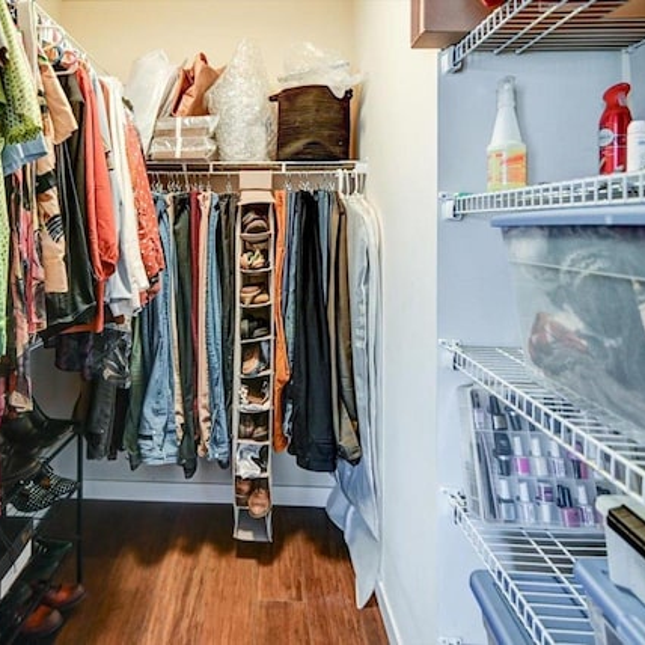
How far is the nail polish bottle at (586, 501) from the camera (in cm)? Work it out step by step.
Edge pixels: (585, 481), (587, 526)
True size ~ 8.1 cm
Size in pixels = sqrt((587 - 585)**2 + (526 - 481)**2) = 45 px
Focal length ~ 630 px
Distance = focal length * true size / size in pixels = 630 * 8.1 / 45 = 113.4 cm
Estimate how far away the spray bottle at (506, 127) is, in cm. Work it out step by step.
Edge pixels: (507, 76), (506, 189)
True size ~ 20.1 cm
Size in pixels = sqrt((507 - 506)**2 + (189 - 76)**2) = 113 px
Distance = focal length * true size / size in pixels = 630 * 20.1 / 113 = 112.1 cm
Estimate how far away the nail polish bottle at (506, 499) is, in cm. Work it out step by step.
Edge pixels: (503, 476), (508, 522)
True size ~ 8.4 cm
Size in pixels = sqrt((508 - 503)**2 + (522 - 476)**2) = 46 px
Distance = focal length * true size / size in pixels = 630 * 8.4 / 46 = 115.0 cm
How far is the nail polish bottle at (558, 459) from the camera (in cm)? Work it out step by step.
Edge pixels: (553, 441), (558, 478)
True size ~ 6.8 cm
Size in pixels = sqrt((558 - 553)**2 + (478 - 441)**2) = 37 px
Distance = focal length * true size / size in pixels = 630 * 6.8 / 37 = 115.8 cm
